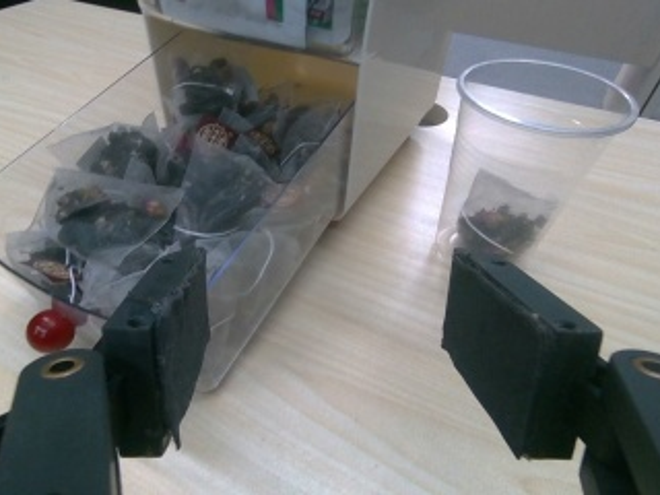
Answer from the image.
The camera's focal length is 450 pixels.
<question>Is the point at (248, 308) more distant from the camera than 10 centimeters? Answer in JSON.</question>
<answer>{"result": true}</answer>
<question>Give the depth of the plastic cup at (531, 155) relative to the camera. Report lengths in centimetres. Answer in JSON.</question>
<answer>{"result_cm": 18.6}</answer>
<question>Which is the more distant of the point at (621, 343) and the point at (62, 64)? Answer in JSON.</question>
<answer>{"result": "point at (62, 64)"}</answer>
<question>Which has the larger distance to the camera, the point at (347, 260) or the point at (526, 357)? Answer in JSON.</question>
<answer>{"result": "point at (347, 260)"}</answer>
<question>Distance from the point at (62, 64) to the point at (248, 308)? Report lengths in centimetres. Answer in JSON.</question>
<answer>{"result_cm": 38.2}</answer>
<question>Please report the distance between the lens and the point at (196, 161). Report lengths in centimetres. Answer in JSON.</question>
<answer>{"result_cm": 21.0}</answer>
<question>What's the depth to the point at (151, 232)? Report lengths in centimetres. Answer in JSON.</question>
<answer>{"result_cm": 19.3}</answer>
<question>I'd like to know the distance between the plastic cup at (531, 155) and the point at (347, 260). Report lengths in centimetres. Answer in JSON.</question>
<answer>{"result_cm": 10.4}</answer>
